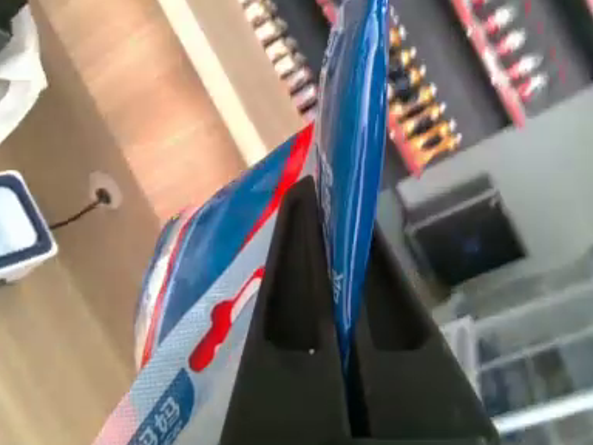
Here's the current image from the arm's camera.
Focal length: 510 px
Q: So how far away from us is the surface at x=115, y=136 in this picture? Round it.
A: Roughly 30 inches from the viewpoint.
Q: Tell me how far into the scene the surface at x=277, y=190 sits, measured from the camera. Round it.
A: Somewhere near 5 inches.
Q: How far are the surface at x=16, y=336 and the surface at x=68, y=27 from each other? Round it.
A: Straight line: 19 inches.
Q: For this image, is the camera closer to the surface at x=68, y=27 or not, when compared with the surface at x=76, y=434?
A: No
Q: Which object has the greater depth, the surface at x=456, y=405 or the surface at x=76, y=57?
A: My answer is the surface at x=76, y=57.
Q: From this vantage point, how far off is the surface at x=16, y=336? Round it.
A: Roughly 19 inches.
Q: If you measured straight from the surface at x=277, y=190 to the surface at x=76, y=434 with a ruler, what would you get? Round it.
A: Somewhere around 19 inches.
